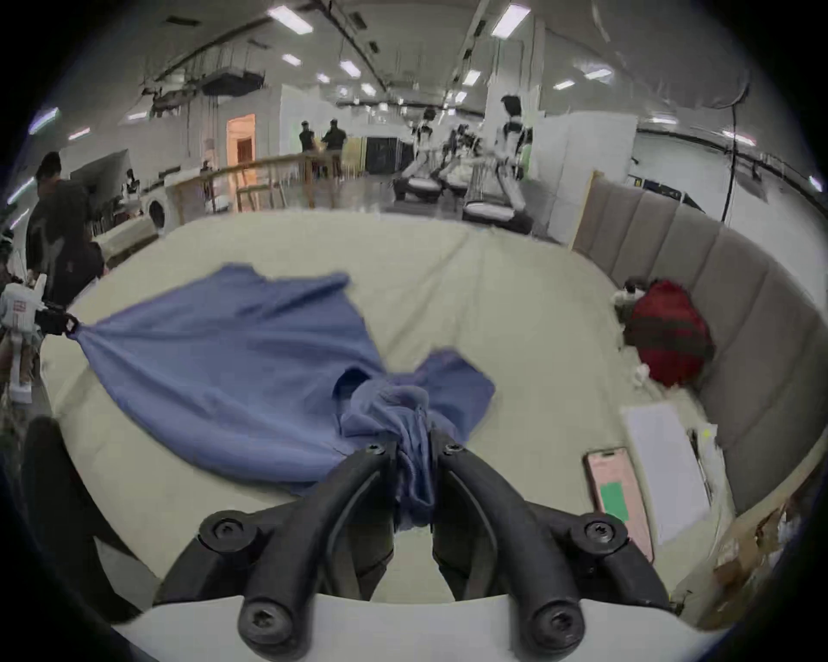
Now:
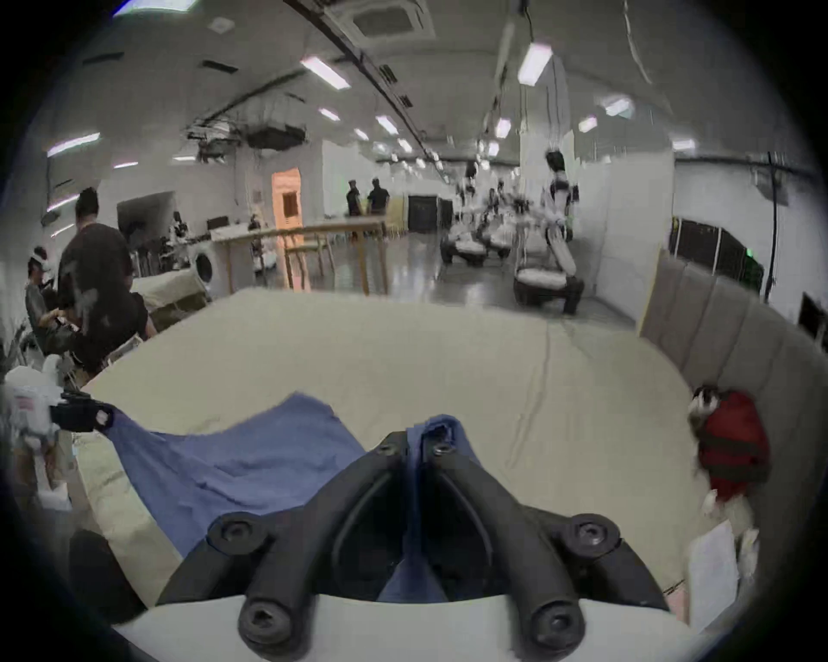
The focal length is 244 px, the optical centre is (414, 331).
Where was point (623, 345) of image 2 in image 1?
[553, 253]
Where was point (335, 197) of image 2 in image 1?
[291, 141]
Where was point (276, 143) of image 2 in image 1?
[233, 89]
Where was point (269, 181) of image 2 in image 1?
[223, 128]
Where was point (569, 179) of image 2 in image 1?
[524, 122]
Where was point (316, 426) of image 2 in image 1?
[243, 282]
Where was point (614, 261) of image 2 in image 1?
[567, 205]
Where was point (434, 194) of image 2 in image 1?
[394, 136]
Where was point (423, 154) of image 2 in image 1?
[386, 99]
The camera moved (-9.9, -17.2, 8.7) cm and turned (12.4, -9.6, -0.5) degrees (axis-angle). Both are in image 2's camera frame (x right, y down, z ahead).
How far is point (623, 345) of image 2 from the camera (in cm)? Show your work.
Match in image 1: (553, 253)
Lens distortion: too large to triangulate
Estimated depth ≈ 65.2 cm
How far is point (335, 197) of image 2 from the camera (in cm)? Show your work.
Match in image 1: (291, 141)
Lens distortion: too large to triangulate
Estimated depth ≈ 624.6 cm
